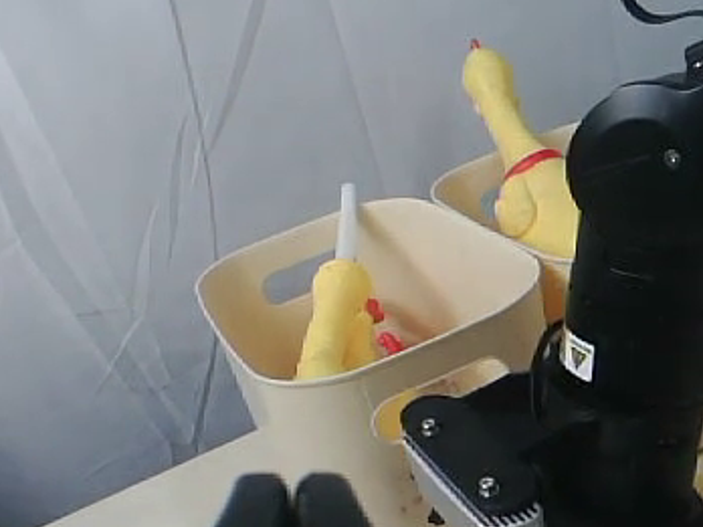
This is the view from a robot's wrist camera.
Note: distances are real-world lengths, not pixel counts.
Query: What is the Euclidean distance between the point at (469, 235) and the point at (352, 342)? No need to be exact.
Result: 10 centimeters
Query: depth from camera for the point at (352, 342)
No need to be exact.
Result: 64 centimeters
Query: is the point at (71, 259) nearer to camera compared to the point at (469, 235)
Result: no
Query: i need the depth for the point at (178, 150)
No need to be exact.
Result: 83 centimeters
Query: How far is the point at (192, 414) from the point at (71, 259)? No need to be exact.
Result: 19 centimeters
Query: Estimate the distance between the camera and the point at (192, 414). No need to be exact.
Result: 92 centimeters
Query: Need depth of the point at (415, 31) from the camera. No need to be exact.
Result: 87 centimeters
